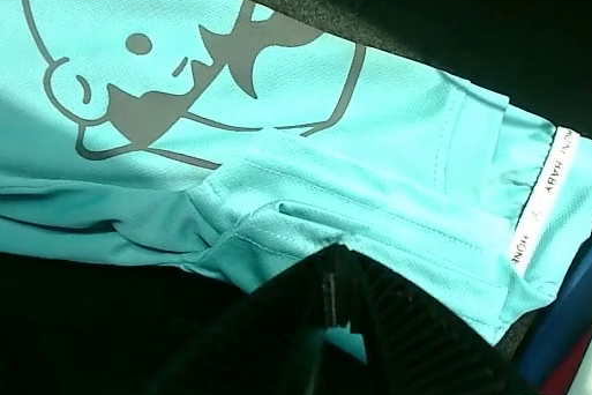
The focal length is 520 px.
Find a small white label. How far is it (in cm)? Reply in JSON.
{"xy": [542, 198], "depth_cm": 23.6}
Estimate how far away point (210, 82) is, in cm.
22.1
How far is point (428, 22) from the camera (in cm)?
23.4
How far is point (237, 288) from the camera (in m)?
0.226
